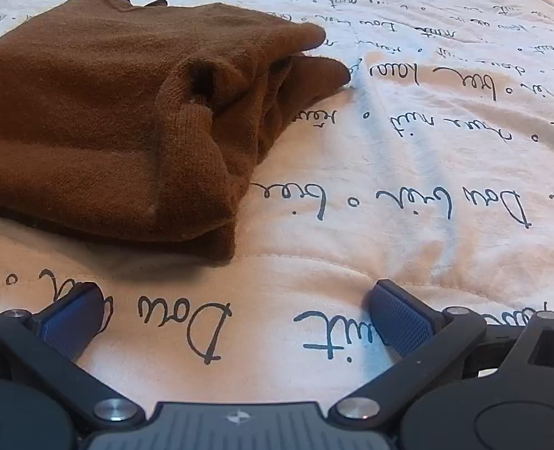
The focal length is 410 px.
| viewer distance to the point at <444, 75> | 27.3 cm |
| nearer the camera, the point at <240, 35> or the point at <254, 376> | the point at <254, 376> |
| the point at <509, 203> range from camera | 18.5 cm |
